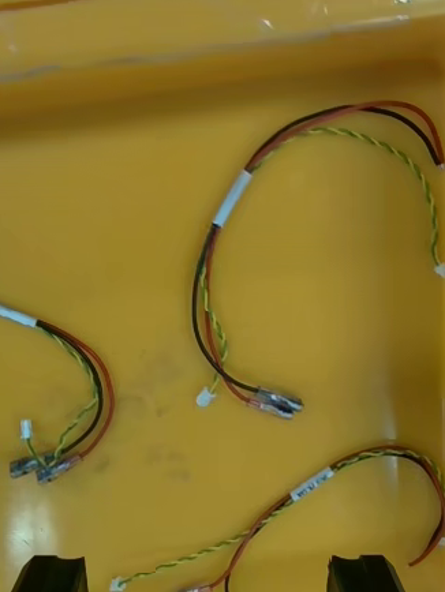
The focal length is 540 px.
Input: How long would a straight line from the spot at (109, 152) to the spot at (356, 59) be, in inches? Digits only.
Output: 3.9
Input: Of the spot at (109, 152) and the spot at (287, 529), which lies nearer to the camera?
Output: spot at (109, 152)
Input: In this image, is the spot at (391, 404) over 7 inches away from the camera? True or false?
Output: True.
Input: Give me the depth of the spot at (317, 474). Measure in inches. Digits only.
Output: 10.1
